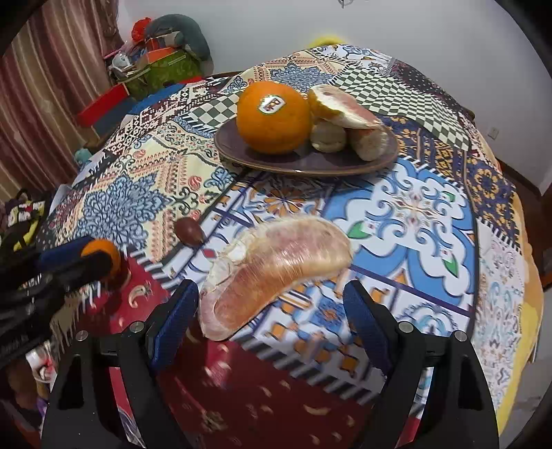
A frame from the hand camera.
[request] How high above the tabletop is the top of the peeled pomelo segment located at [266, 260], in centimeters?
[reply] It reaches 1.7 centimeters.
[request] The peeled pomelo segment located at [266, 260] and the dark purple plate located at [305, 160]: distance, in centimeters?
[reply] About 10.6 centimeters.
